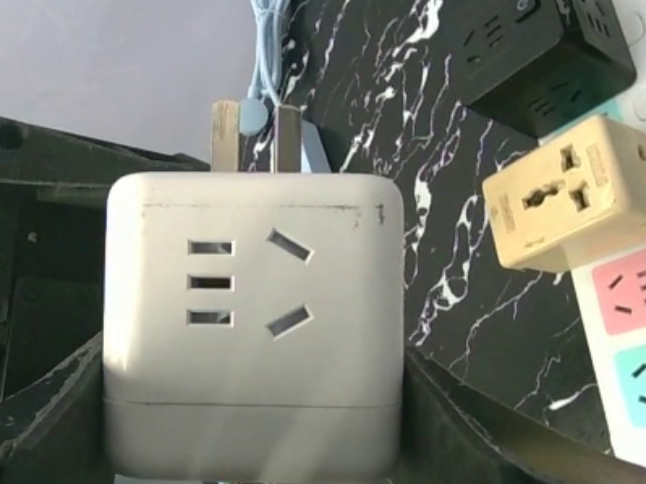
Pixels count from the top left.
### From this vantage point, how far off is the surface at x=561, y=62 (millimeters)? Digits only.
299

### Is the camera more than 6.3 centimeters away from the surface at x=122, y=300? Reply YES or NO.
YES

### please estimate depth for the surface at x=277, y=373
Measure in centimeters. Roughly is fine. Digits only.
11

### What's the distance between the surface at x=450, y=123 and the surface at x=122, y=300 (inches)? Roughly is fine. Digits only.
15

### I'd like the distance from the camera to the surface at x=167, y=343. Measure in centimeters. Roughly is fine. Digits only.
11

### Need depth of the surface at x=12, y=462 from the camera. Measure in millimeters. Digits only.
72

